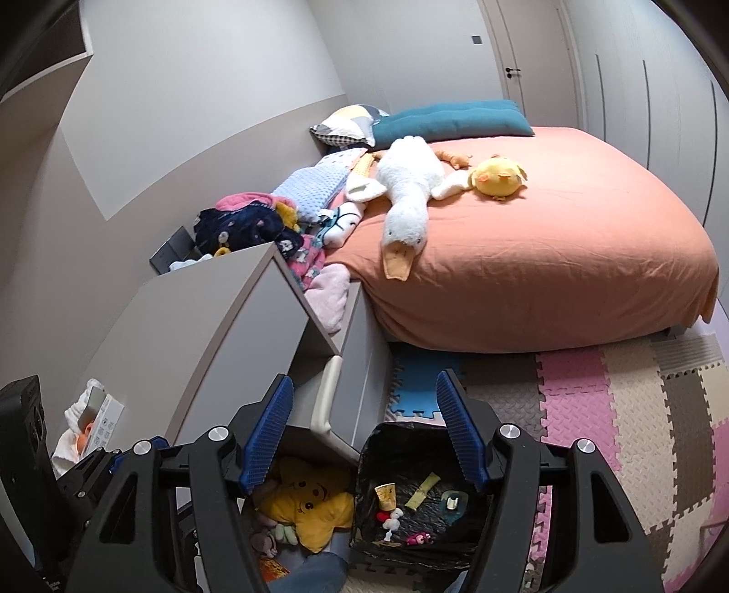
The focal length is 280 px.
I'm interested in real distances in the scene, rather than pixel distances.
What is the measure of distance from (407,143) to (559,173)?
2.257ft

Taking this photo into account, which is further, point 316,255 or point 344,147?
point 344,147

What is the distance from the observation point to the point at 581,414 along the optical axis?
68.0 cm

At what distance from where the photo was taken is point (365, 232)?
0.92m

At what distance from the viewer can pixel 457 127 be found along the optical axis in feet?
4.75

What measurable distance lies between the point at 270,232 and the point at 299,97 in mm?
1427

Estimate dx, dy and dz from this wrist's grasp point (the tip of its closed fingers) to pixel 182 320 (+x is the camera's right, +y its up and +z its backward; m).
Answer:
(-0.290, 0.015, -0.245)

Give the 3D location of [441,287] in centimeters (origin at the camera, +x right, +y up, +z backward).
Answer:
(21.7, 5.6, -77.4)

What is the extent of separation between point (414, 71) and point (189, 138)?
7.692 feet

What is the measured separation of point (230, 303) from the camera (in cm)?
35.7

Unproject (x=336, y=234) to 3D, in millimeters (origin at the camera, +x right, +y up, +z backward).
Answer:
(-90, 232, -873)

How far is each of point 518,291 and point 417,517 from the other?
0.73 meters

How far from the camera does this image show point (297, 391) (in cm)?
61.4

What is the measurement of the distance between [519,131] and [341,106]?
1583mm

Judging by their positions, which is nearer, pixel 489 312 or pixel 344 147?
pixel 489 312

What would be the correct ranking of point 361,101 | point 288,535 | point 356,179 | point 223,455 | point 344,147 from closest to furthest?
point 223,455, point 288,535, point 356,179, point 344,147, point 361,101

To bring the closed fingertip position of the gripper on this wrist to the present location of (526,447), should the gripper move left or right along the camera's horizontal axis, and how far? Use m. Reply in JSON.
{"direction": "right", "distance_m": 0.049}

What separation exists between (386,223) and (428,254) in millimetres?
150

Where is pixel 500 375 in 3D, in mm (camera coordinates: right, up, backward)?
(485, -246, -904)

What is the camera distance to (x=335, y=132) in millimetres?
1555

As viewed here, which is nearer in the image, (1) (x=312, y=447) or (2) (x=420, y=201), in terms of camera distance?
(1) (x=312, y=447)

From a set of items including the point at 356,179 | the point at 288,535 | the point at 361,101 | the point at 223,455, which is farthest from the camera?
the point at 361,101

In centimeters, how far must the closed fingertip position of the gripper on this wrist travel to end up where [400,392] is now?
92.6

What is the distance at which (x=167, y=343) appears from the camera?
34.4cm

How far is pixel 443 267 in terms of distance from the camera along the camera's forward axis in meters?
0.76

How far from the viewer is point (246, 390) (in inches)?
14.44

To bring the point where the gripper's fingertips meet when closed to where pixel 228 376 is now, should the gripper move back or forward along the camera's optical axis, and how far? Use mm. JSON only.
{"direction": "forward", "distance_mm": 208}
